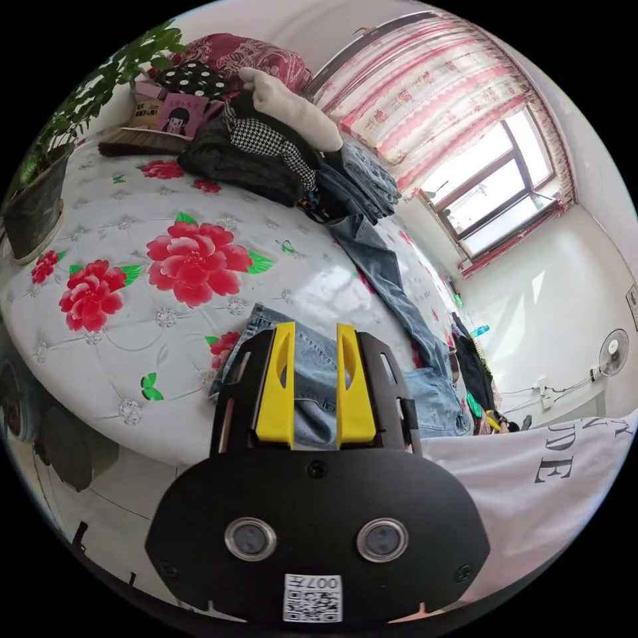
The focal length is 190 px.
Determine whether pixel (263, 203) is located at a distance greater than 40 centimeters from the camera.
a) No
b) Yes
b
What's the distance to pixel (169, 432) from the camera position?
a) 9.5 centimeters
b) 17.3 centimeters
b
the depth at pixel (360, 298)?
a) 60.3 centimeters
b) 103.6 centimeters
a
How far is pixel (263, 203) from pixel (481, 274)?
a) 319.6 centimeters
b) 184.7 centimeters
a
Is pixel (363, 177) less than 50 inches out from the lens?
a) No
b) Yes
b
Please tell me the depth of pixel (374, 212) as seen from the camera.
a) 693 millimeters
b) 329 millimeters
a
